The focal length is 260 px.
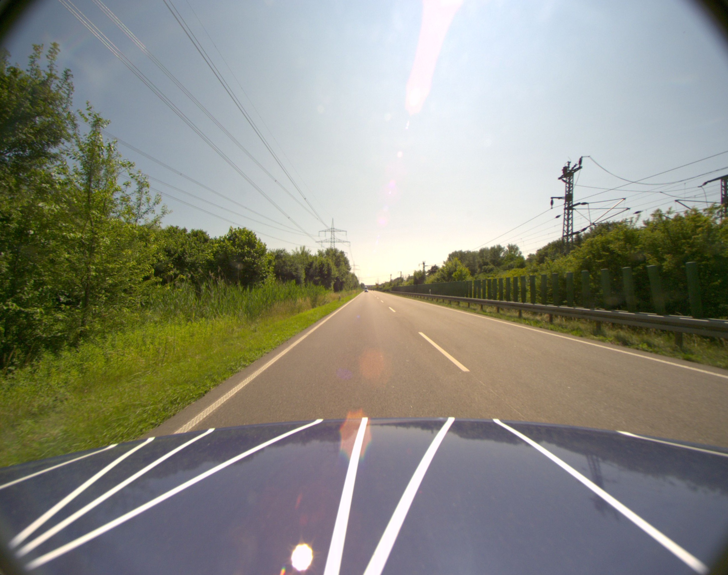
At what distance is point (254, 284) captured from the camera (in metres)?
16.5

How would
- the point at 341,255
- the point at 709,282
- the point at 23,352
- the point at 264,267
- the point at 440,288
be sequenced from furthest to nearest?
the point at 341,255 → the point at 440,288 → the point at 264,267 → the point at 709,282 → the point at 23,352

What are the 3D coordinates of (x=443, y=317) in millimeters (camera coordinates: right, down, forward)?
(4254, 1459, 13958)

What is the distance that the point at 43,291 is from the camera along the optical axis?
6772 mm

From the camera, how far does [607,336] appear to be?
7591 mm

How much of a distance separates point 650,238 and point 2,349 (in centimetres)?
1825

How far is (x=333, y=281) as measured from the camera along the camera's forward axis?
4675cm

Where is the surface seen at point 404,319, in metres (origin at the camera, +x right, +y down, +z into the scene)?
(1.96, 1.51, 13.01)

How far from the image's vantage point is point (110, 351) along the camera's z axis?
7.22m

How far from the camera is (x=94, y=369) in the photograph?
6.34m

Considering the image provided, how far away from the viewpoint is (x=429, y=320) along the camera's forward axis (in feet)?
41.7

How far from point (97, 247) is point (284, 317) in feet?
25.5

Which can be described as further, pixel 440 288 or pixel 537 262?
pixel 537 262

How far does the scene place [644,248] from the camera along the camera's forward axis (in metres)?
9.15

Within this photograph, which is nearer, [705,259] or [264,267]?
[705,259]

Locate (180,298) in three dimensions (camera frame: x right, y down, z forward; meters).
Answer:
(-8.15, 0.34, 11.28)

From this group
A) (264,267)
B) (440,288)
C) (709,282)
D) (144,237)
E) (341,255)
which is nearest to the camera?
(709,282)

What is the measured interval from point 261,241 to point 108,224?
1163 cm

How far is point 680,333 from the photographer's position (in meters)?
5.51

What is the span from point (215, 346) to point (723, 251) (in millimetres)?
15267

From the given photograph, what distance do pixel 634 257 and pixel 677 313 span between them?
8.57ft

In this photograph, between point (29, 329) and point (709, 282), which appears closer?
point (29, 329)

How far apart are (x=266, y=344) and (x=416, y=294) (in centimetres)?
2980
